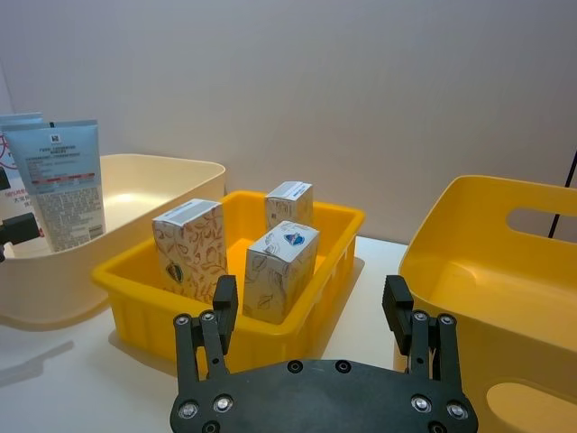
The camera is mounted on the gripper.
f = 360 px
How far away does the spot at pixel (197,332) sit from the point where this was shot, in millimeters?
147
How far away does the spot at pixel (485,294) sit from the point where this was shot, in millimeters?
391
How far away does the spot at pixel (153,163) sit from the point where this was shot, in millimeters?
608
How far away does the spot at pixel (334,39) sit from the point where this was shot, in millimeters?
444
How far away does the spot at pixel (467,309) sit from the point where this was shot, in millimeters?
369
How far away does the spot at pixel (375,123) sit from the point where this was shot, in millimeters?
464
